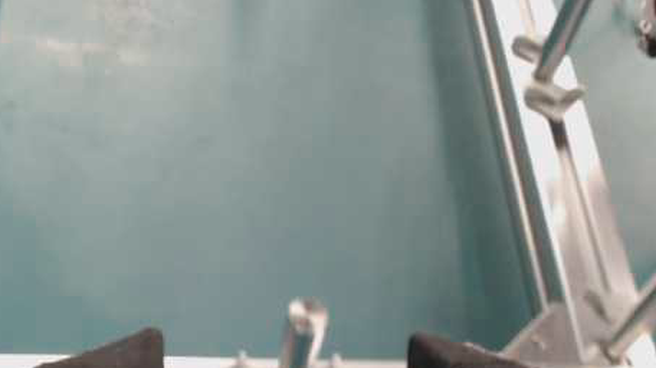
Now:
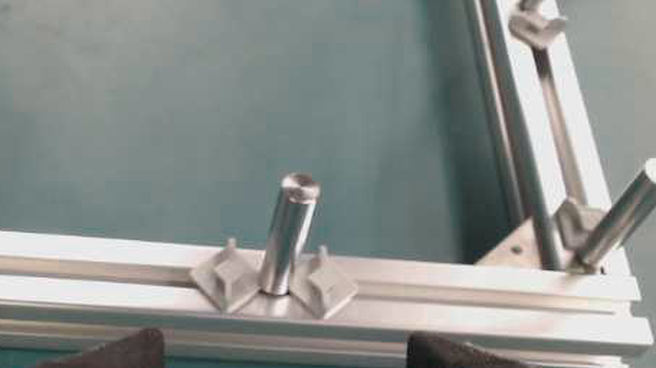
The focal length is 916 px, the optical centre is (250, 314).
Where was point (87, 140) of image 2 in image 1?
[96, 242]
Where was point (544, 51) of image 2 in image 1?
[561, 123]
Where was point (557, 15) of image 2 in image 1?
[575, 85]
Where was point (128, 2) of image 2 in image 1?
[134, 91]
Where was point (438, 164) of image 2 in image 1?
[455, 246]
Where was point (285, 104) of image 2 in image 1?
[296, 190]
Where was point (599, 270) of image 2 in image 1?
[625, 362]
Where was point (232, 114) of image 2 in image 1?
[242, 204]
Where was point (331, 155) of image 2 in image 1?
[345, 243]
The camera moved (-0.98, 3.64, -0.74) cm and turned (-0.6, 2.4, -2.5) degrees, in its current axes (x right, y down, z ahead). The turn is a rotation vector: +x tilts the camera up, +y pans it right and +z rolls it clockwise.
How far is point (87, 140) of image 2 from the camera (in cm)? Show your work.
Match in image 1: (96, 242)
Lens distortion: small
Corrected for the turn = (96, 242) rotated by (0.6, -2.4, 2.5) degrees = (60, 224)
Shift in y = 224 - 140 = 84 px
Pixels from centre = 224 - 314 = -90 px
Depth = (focal length * move down - pixels from centre * move ahead) / shift = (916 * 3.64 - (-90) * (-0.74)) / 84 = (3334.24 - 66.6) / 84 = 3267.64 / 84 = 38.9 cm
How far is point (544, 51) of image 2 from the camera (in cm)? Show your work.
Match in image 1: (561, 123)
Lens distortion: small
Corrected for the turn = (561, 123) rotated by (0.6, -2.4, 2.5) degrees = (528, 128)
Shift in y = 128 - 51 = 77 px
Pixels from centre = 128 - 314 = -186 px
Depth = (focal length * move down - pixels from centre * move ahead) / shift = (916 * 3.64 - (-186) * (-0.74)) / 77 = (3334.24 - 137.64) / 77 = 3196.6 / 77 = 41.5 cm
